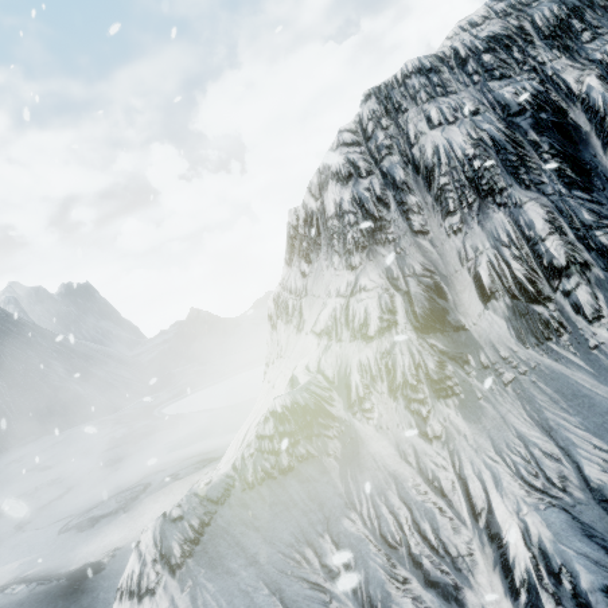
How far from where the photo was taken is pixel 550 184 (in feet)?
15.1

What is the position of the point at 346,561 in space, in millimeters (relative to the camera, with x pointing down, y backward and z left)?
(1586, -2638, -250)

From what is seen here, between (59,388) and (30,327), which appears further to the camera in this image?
(30,327)

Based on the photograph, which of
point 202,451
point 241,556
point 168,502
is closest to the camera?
point 241,556

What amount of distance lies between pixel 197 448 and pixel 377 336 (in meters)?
6.40

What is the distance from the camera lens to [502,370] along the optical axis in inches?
144

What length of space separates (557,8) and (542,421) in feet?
17.6

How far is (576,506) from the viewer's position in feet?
8.87

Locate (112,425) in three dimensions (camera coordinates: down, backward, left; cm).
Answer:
(409, -1369, 645)

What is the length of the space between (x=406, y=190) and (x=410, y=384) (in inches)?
98.2

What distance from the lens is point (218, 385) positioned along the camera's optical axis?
58.2 feet

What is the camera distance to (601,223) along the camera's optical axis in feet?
14.0

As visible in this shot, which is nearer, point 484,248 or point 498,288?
point 498,288

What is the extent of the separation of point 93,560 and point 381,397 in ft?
13.9

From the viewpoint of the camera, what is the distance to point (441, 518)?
2791 millimetres

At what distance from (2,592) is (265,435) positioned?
3663 mm

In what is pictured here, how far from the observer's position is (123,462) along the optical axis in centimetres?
991

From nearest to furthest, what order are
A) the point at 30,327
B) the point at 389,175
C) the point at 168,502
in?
the point at 389,175
the point at 168,502
the point at 30,327

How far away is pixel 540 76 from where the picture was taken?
5448mm

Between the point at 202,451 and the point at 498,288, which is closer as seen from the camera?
the point at 498,288

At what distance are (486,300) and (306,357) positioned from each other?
5.95 ft

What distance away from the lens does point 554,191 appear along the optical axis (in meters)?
4.55

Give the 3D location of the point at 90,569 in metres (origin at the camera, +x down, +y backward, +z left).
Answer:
(3.03, -4.58, 2.44)
